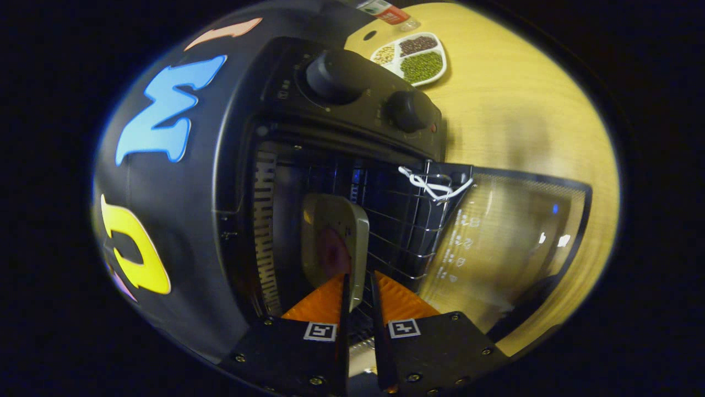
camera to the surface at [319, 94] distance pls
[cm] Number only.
7.3

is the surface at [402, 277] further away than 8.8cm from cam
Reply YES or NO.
YES

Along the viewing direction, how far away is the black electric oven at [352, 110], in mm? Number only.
89

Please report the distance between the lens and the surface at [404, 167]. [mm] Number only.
138

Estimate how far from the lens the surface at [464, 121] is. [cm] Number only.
14.7

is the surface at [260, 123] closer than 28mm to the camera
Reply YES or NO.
NO

